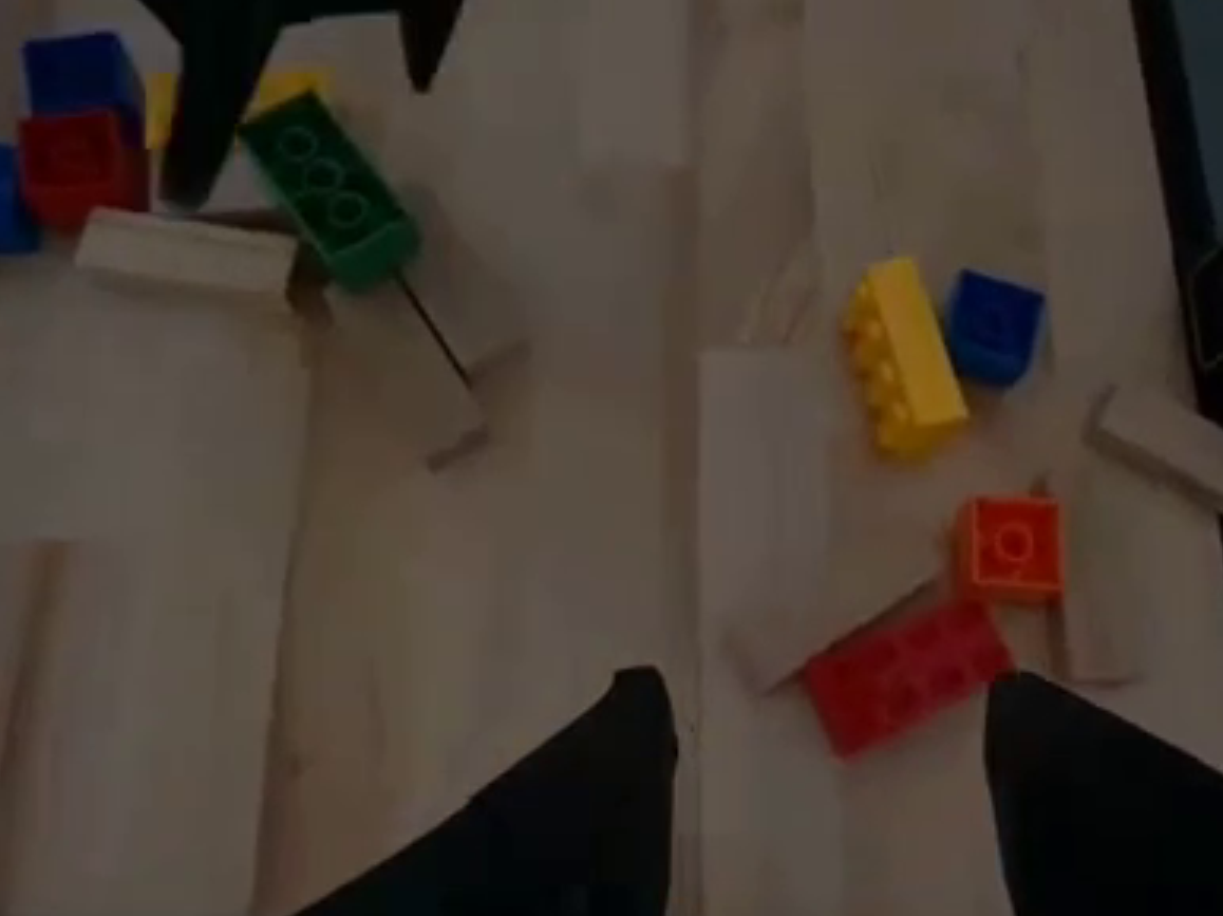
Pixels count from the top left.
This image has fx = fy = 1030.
(1) Estimate the width of the blue brick at (999, 309): is it above 2 cm? Return a boolean.
Solution: true
(2) which way should the orange brick at (1012, 553) move sideways to be horizontally centered in the image? one word please.
Solution: left
(3) The orange brick at (1012, 553) is the goal: which vertical direction on screen gets the yellow brick at (891, 337) there?
Solution: down
(4) In which direction, left or right, would the yellow brick at (891, 337) need to slide to be horizontally centred in this wrist-camera image?
Solution: left
(5) For the blue brick at (999, 309) to reach the location of the yellow brick at (891, 337), what distances along the camera's left/right, up/down and forward/back are needed? Measure in cm. Count right and down and forward as positive.
Solution: -4.2, +1.5, -1.9
